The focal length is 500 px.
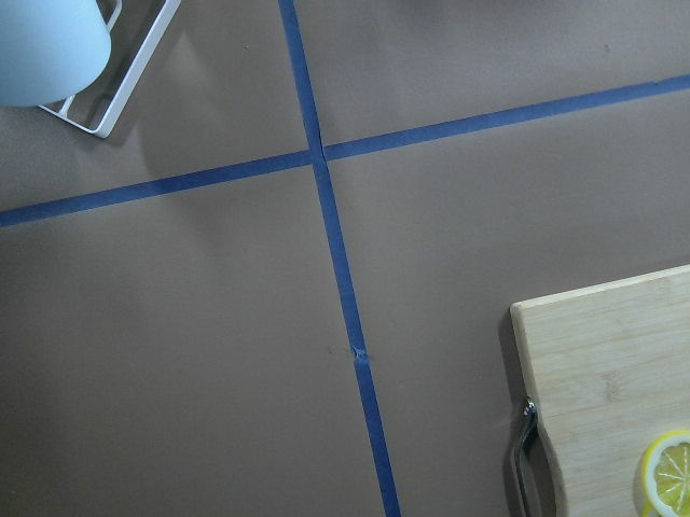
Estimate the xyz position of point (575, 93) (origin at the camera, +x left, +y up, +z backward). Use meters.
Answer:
(-0.154, 0.113, -0.337)

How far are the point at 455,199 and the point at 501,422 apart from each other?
15.2cm

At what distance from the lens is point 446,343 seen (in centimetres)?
33.3

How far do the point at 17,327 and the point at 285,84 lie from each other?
0.770 feet

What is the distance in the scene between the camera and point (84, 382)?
1.064 feet

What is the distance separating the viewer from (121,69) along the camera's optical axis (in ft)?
1.066

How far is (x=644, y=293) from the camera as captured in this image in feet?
1.056

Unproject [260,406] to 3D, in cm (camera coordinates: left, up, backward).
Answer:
(5.6, -9.5, -32.8)

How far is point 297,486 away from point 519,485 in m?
0.147

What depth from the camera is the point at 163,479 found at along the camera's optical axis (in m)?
0.326

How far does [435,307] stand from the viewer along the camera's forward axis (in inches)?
13.09

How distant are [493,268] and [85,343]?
0.889 feet

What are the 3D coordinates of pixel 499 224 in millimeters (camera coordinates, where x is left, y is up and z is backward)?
(-103, 25, -334)

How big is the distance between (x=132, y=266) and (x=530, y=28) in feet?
1.010

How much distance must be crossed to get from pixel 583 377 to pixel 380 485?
0.149 metres

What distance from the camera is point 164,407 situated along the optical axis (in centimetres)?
32.6

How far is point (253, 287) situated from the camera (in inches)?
12.93

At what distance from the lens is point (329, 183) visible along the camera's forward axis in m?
0.331
